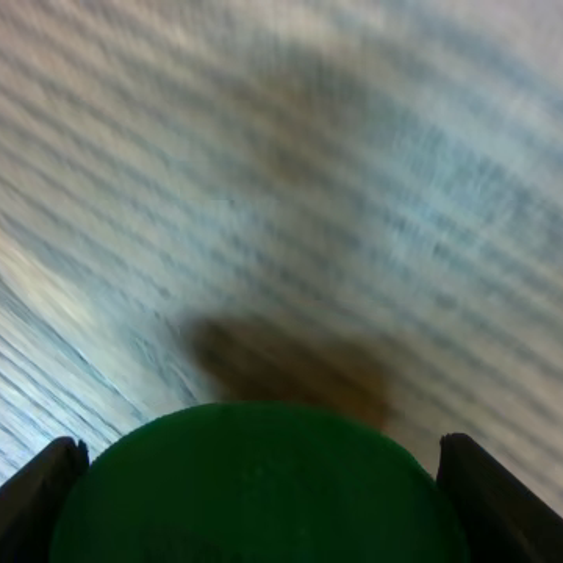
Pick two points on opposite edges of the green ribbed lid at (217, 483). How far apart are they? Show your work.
Actual size ≈ 5.9 cm
Edge pixels: (80, 483), (433, 483)
Size in the image = 433 - 80 = 353 px
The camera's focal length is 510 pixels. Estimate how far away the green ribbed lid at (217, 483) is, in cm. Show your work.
Depth = focal length * actual size / size in the image = 510 * 5.9 / 353 = 8.5 cm
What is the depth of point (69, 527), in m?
0.077
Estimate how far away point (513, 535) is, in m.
0.065
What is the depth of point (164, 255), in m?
0.123
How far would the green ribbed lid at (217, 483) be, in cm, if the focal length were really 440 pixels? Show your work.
Depth = focal length * actual size / size in the image = 440 * 5.9 / 353 = 7.4 cm
